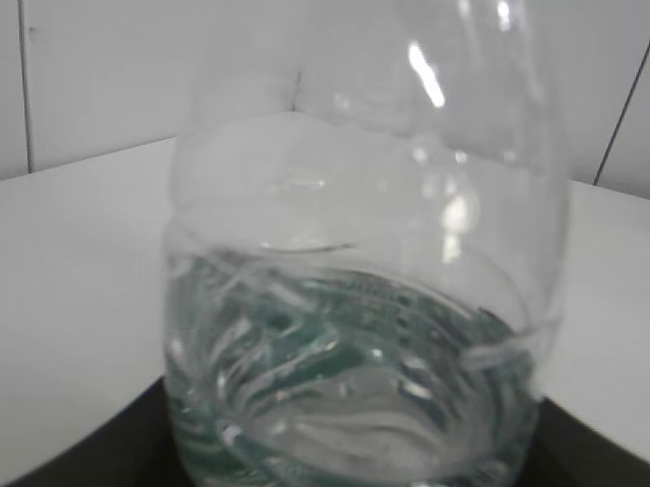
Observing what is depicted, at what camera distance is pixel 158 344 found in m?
0.21

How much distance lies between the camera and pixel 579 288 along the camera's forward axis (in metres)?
0.33

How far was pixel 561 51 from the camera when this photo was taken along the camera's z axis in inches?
23.36

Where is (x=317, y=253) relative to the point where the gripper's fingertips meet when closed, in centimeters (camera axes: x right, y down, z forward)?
(-0.7, -1.9, 17.9)

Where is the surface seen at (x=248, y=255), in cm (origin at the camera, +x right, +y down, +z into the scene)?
(-4.4, 1.6, 28.3)

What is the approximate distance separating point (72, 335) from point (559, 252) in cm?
32.4

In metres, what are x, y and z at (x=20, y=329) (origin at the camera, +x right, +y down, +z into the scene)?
(-0.125, 0.042, 0.207)

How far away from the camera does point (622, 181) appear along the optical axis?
618mm

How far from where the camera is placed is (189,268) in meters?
0.27

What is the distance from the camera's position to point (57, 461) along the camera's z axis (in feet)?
0.24

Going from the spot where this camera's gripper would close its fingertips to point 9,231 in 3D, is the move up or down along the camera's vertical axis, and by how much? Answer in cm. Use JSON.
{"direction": "up", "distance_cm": 3.3}

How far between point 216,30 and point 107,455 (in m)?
0.50

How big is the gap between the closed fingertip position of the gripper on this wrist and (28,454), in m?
0.11

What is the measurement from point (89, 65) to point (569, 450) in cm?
39.2

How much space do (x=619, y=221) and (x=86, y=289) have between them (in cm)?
45.7

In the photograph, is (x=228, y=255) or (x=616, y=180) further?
(x=616, y=180)

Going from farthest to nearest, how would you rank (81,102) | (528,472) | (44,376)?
1. (81,102)
2. (44,376)
3. (528,472)

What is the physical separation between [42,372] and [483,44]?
0.57 m

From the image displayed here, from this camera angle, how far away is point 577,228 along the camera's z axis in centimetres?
43.6

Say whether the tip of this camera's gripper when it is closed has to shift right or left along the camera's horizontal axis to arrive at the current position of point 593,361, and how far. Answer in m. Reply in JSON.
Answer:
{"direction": "right", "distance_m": 0.134}

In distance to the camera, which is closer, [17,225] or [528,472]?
[528,472]

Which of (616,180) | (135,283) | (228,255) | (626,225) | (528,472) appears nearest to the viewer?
(528,472)

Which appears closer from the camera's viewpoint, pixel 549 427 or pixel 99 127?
pixel 549 427

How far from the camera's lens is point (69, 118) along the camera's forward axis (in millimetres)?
369

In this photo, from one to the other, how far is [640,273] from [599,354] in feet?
0.47

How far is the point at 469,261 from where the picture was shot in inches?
13.25

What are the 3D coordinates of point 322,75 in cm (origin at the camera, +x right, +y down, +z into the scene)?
(-0.3, -15.7, 51.9)
